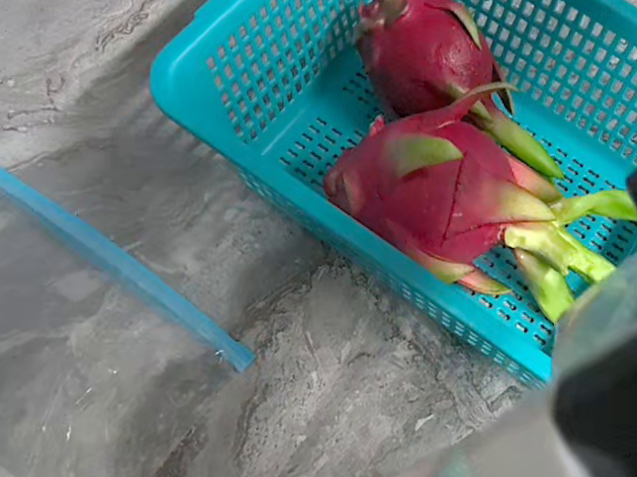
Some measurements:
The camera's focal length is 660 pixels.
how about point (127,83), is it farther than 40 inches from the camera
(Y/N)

N

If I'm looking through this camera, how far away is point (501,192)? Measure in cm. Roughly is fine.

About 40 centimeters.

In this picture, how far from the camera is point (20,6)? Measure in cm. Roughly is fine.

It's about 60 centimeters away.

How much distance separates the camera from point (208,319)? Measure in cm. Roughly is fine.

Somewhere near 46 centimeters.

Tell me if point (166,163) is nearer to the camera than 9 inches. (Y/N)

N

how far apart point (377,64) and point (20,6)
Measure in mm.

Best guess: 296 millimeters.

